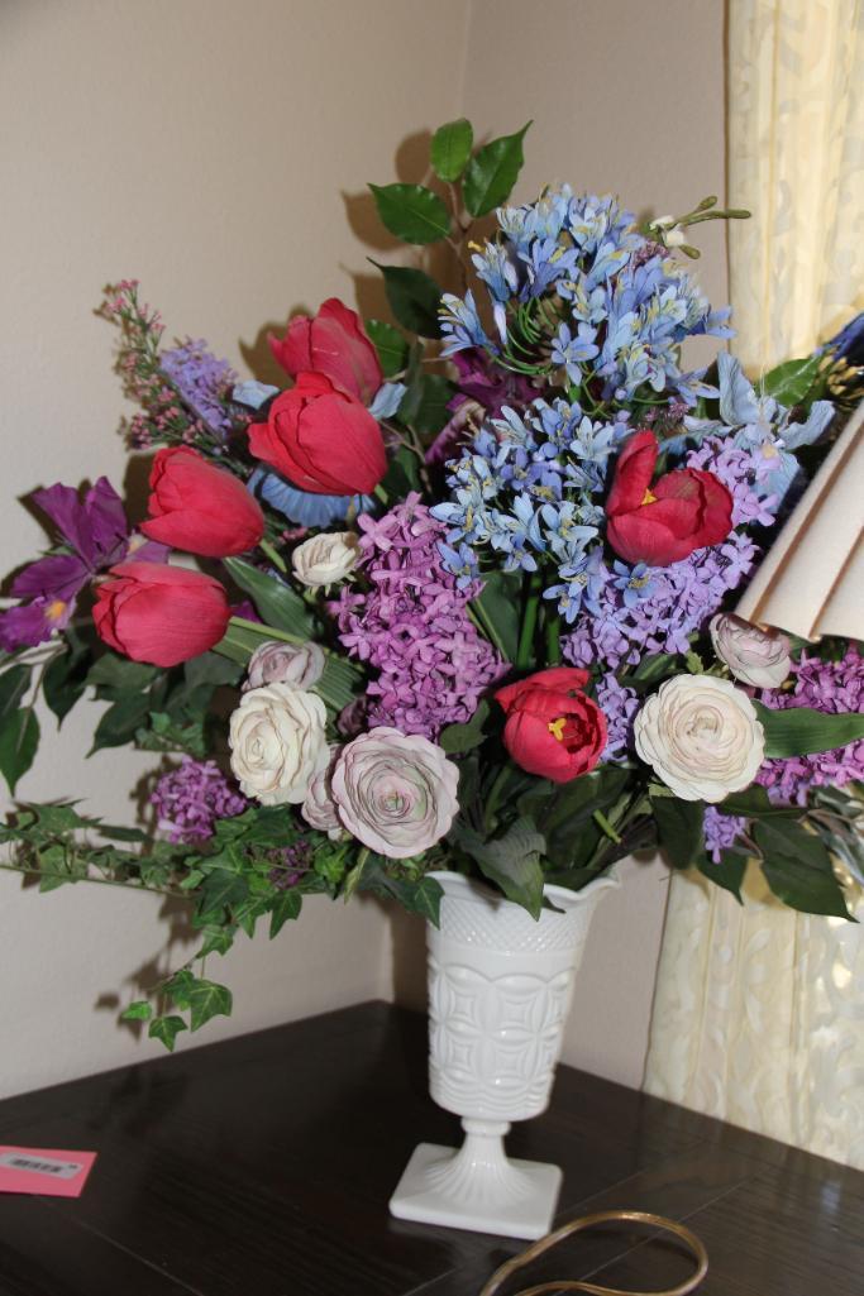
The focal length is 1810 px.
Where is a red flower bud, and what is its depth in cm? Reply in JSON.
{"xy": [160, 612], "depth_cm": 111.6}
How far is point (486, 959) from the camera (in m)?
1.218
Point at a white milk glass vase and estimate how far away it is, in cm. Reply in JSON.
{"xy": [495, 1051], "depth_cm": 122.8}
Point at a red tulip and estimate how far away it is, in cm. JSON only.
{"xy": [663, 508], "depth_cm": 102.8}
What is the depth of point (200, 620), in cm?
113.9
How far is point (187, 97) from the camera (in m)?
1.417
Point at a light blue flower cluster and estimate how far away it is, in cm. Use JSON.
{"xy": [583, 302], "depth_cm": 107.2}
